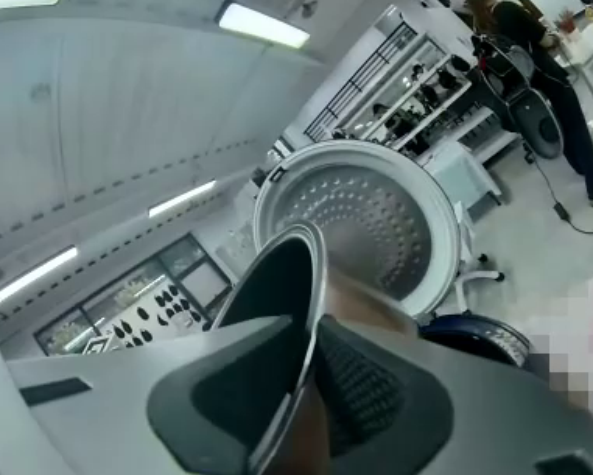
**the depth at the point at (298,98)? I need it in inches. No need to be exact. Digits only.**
140

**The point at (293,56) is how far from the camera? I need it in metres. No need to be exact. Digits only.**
2.37

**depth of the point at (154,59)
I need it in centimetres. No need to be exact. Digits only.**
140

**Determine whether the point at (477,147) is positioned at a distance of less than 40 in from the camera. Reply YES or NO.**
NO

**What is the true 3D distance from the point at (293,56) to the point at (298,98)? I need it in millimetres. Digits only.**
1198

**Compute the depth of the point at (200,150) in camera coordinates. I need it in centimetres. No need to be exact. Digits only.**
318

